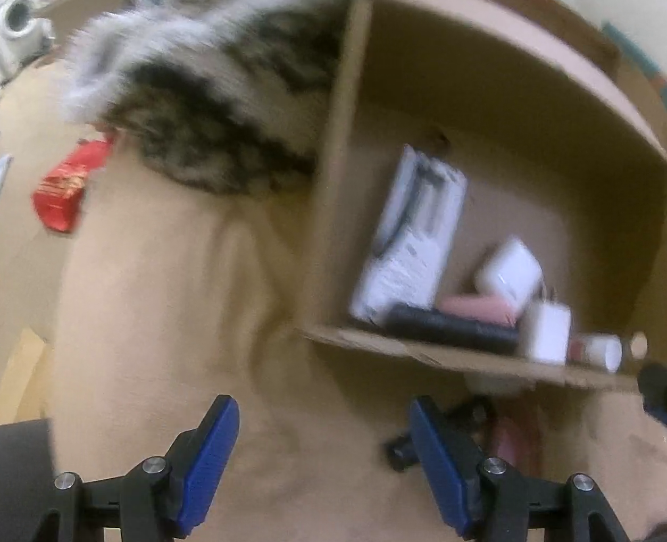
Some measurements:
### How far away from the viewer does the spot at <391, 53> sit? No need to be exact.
17cm

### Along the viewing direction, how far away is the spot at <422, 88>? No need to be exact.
20cm

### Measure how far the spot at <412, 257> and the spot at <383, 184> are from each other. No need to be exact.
6cm

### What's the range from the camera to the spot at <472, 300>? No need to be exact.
20cm

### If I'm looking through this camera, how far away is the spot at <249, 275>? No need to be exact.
20cm

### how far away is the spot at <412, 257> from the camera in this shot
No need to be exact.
20cm

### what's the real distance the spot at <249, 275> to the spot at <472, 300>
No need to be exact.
14cm

